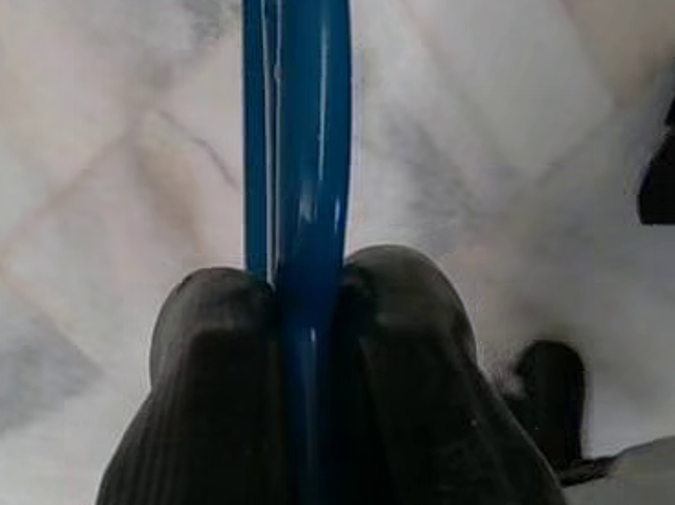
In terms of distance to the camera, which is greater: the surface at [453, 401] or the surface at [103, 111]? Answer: The surface at [103, 111].
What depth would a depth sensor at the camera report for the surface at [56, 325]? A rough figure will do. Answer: 63 cm.
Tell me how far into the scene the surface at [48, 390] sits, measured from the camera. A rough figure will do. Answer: 63 cm.
